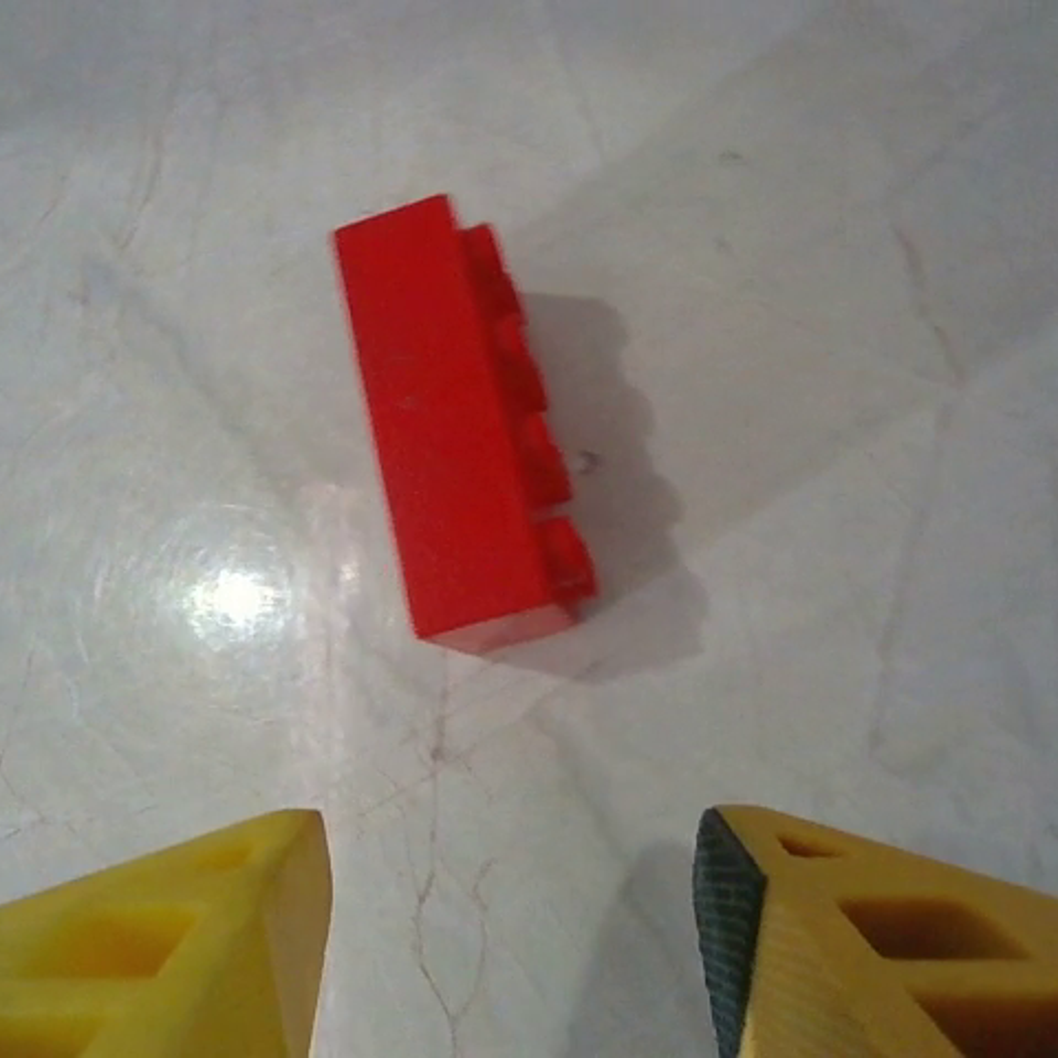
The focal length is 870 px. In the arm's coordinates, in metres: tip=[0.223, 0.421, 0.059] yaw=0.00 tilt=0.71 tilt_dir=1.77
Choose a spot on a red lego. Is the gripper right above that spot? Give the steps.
Red lego: pixel (499, 571)
Going straight down, the gripper lands at: (561, 822)
Offset right in the picture ≈ -0.004 m
Offset up in the picture ≈ 0.034 m
Picture right, in the arm's axes = (cos(yaw), sin(yaw)) = (cos(0.00), sin(0.00)) = (1.000, 0.000)
Picture up, in the arm's axes = (-sin(yaw), cos(yaw)) = (0.000, 1.000)
Move = offset right × picture right + offset up × picture up = -0.004 × (1.000, 0.000) + 0.034 × (0.000, 1.000) = (-0.004, 0.034) m
Target = tip + move = (0.223, 0.421) + (-0.004, 0.034) = (0.219, 0.455) m
Distance to move = √((-0.004)² + 0.034²) = 0.034 m
Lined up (within 0.02 m)? 0.034 ≥ 0.02, so no
